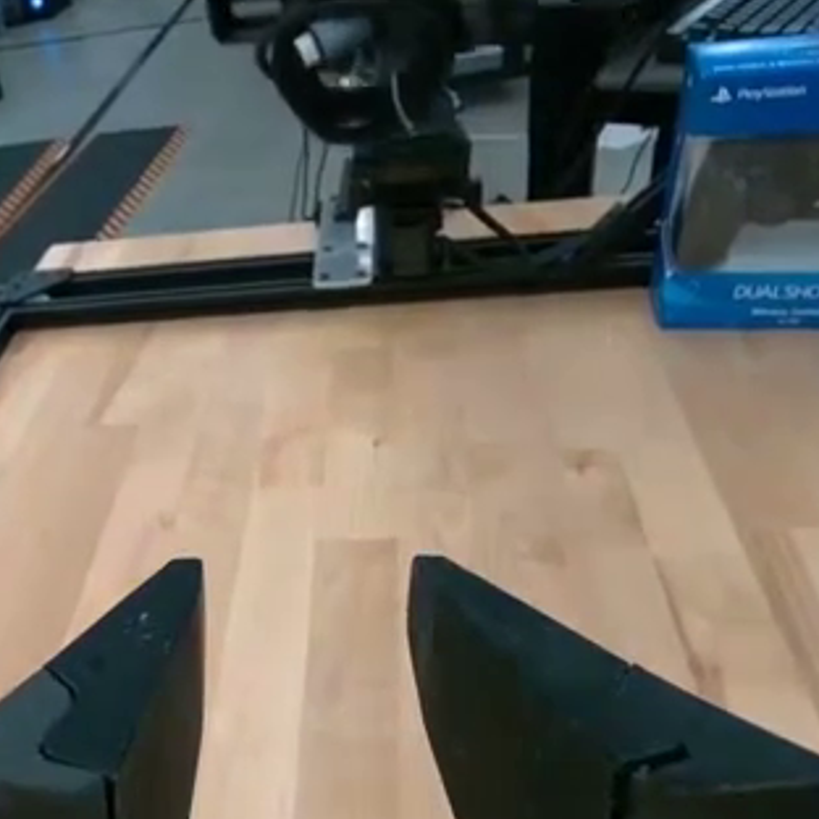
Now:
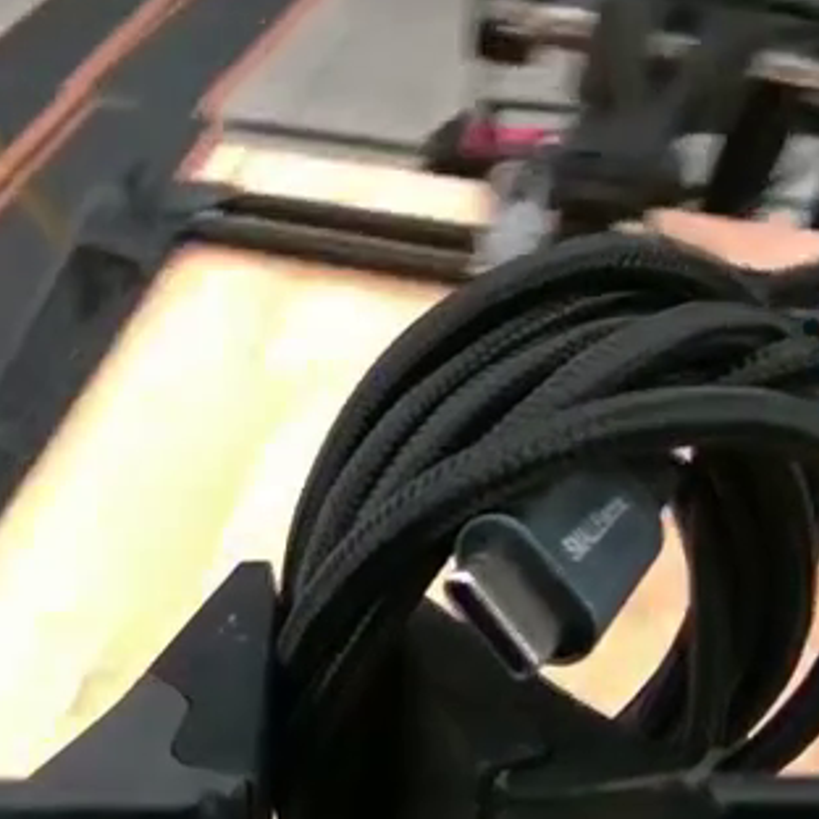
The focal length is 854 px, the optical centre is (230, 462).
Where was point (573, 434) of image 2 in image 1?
moved
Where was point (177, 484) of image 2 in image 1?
[29, 549]
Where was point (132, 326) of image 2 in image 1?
out of view
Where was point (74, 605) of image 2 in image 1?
out of view
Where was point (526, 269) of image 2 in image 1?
moved
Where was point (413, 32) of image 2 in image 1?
[258, 178]
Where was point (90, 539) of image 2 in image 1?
out of view
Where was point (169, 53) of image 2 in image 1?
[35, 238]
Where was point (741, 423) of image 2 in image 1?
moved
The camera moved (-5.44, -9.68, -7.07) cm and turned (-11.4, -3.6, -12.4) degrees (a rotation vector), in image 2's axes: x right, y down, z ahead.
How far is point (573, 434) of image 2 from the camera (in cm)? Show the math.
Same point in image 1: it moved, so can't triangulate
Depth ~ 7.8 cm
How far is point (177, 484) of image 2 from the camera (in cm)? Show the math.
Same point in image 1: (29, 549)
Lens distortion: small
Without the rotation = (29, 549) rotated by (11.4, 3.6, 12.4) degrees = (88, 341)
Shift in y = 341 - 484 = -143 px
Pixels from centre = 341 - 462 = -121 px
Depth = (focal length * move down - pixels from centre * move ahead) / shift = (854 * (-9.68) - (-121) * (-7.07)) / (-143) = (-8266.72 - 855.47) / (-143) = -9122.19 / (-143) = 63.8 cm
